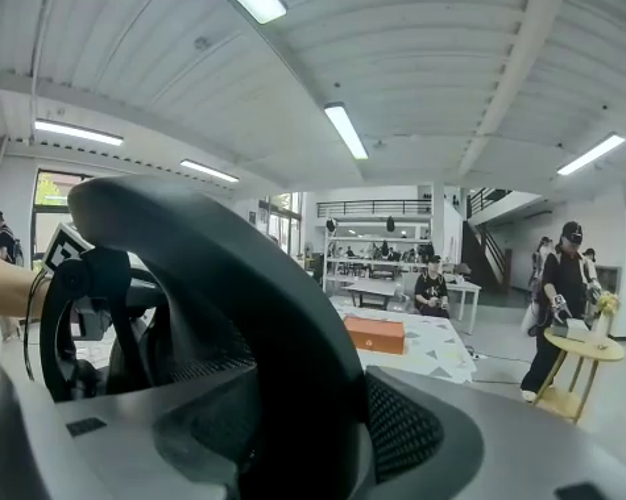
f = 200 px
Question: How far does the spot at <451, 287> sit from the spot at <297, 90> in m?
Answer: The distance is about 3.23m.

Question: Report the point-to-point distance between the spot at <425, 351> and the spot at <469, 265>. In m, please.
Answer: Close to 4.95m.

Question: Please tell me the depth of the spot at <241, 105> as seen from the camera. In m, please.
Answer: 2.12m, roughly.

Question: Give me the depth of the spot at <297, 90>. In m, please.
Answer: Depth: 1.88m.

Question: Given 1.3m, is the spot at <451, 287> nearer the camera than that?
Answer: No.

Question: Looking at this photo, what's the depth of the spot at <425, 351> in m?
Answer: It's roughly 0.62m from the lens.

